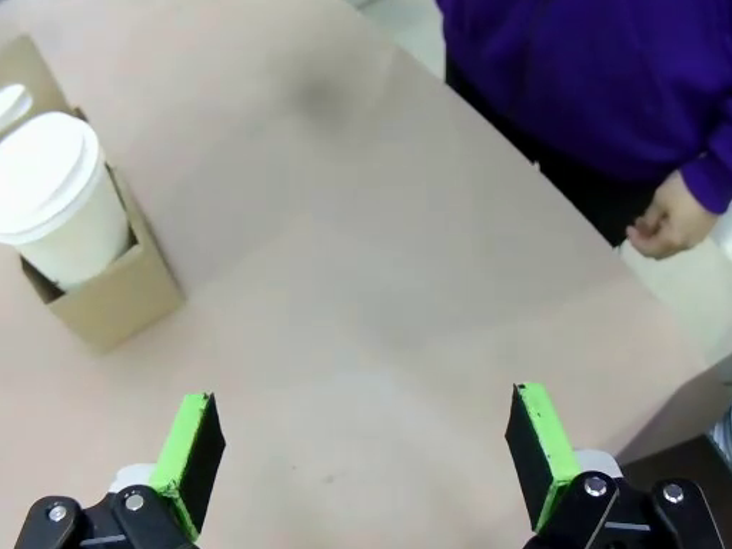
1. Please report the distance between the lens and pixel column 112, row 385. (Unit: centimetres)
Around 37 centimetres.
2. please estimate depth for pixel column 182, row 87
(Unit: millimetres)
Around 516 millimetres.
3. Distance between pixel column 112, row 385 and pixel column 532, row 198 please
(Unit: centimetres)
Around 39 centimetres.
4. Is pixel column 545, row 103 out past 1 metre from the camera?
No.
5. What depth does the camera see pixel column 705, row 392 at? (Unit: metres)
Around 0.29 metres.
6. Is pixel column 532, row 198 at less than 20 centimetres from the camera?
No.
